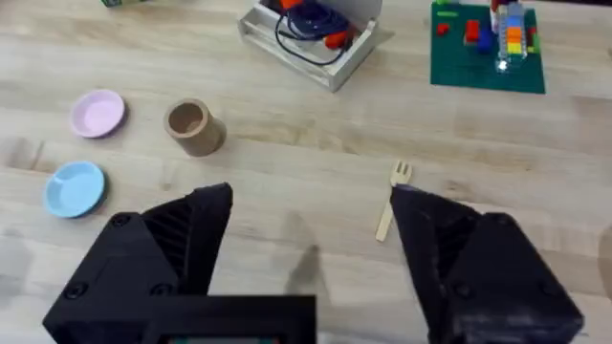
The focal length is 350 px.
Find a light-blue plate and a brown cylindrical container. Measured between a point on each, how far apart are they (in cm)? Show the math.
Light-blue plate: pixel (75, 184), depth ≈ 47.4 cm
Brown cylindrical container: pixel (194, 128), depth ≈ 47.6 cm
Difference across the image ≈ 17.9 cm
Depth difference = 47.6 − 47.4 = 0.2 cm
Total distance = √(difference across the image² + depth difference²) = √(17.9² + 0.2²) = 17.9 cm
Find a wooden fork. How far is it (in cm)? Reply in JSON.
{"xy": [403, 170], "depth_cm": 46.2}
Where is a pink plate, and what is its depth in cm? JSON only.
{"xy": [98, 109], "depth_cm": 51.7}
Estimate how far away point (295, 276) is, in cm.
42.2
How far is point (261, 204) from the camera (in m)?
0.46
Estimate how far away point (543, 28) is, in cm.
54.4
